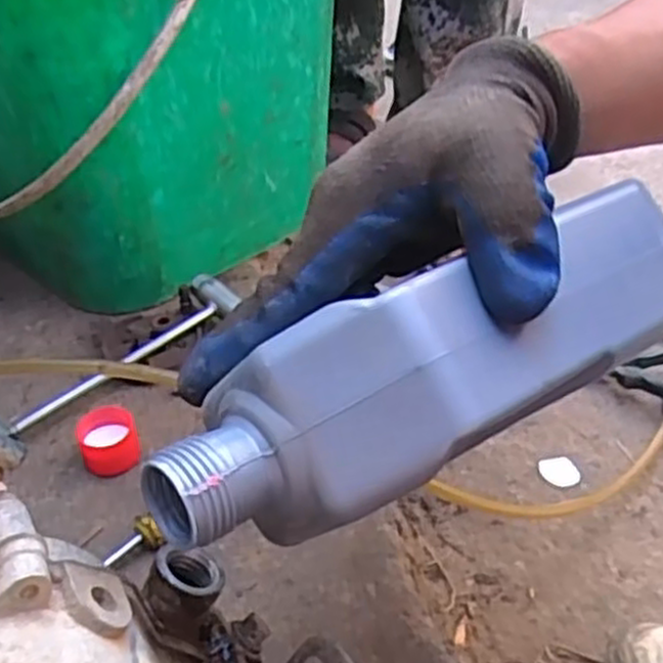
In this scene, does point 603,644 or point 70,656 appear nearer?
point 70,656

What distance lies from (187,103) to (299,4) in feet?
0.375

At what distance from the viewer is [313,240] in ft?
0.953

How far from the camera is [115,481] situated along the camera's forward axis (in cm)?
49.2

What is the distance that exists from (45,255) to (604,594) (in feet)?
1.587

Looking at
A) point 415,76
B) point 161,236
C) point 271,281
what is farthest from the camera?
point 415,76

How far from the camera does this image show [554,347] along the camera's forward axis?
265 millimetres

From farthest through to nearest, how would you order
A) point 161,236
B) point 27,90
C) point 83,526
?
point 161,236 → point 27,90 → point 83,526

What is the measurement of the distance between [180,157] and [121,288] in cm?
11.1

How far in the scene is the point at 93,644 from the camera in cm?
20.1

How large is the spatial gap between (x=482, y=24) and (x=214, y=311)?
0.470 m

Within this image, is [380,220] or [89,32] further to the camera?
[89,32]

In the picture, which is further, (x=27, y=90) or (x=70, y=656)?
(x=27, y=90)

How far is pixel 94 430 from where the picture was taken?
0.498 meters

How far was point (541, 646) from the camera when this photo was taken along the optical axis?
53.9 centimetres

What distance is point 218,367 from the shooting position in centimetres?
28.1

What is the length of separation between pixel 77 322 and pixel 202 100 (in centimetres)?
19.5

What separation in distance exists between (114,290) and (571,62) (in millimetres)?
391

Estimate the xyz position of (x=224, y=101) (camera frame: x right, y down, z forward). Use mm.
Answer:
(-79, -168, 592)

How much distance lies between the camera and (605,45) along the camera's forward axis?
13.25 inches

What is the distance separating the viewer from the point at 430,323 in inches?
9.48

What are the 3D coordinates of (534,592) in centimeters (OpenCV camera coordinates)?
(14.2, 18.5, 57.6)

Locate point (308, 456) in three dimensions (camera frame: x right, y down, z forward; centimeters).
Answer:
(-0.7, 3.8, 24.1)
